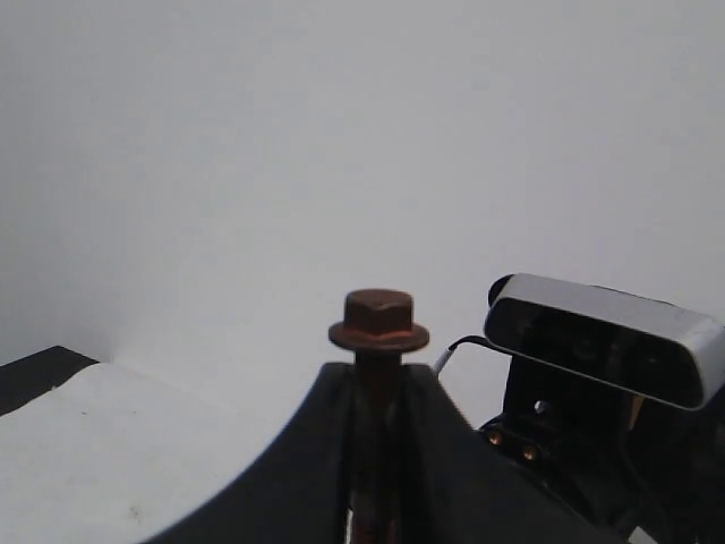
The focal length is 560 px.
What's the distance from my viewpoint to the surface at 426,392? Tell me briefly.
The depth of the surface at 426,392 is 10.1 cm.
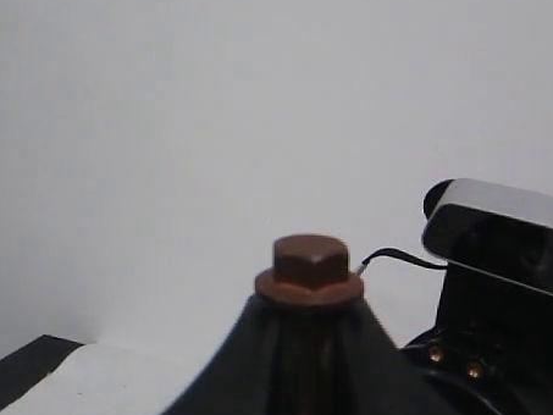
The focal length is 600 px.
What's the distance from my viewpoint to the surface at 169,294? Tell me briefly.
The depth of the surface at 169,294 is 74.5 cm.
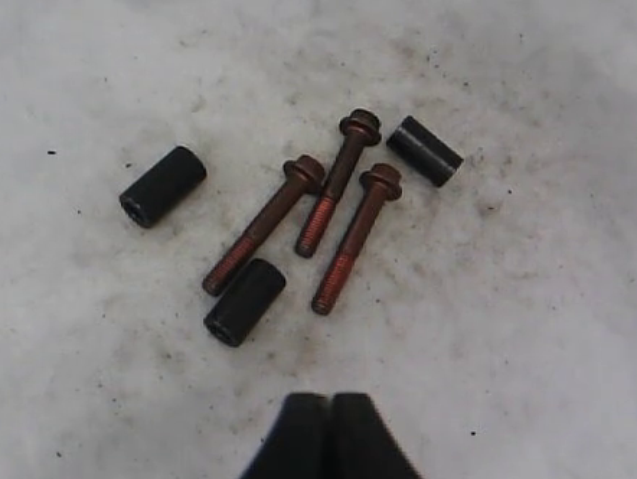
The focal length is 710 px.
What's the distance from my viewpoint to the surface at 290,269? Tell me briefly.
The depth of the surface at 290,269 is 30.7 cm.
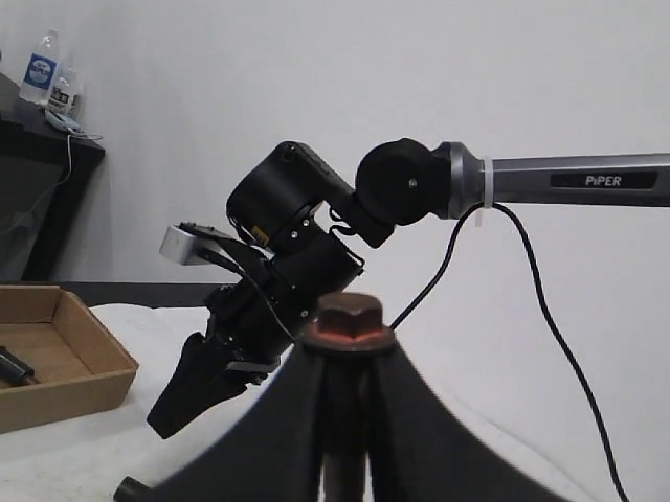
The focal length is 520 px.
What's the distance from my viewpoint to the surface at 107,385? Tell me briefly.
The depth of the surface at 107,385 is 44.6 cm.
